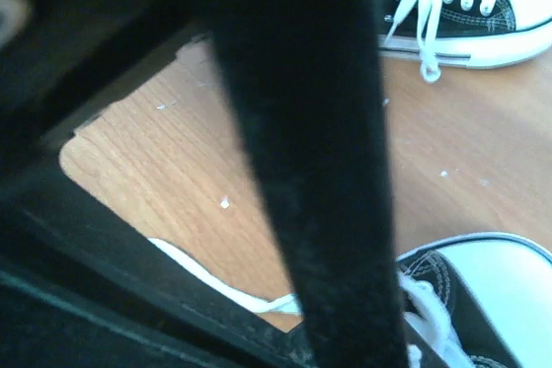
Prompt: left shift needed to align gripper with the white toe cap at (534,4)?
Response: no

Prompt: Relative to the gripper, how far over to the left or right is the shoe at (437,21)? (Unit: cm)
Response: It's 8.6 cm to the right.

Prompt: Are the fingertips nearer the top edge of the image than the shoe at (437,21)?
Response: No.

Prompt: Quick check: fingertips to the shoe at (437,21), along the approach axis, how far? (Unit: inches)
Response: Still 8.7 in.

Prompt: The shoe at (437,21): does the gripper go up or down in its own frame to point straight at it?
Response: Go up.

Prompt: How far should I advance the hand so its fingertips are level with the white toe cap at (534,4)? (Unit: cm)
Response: Around 26.2 cm forward.

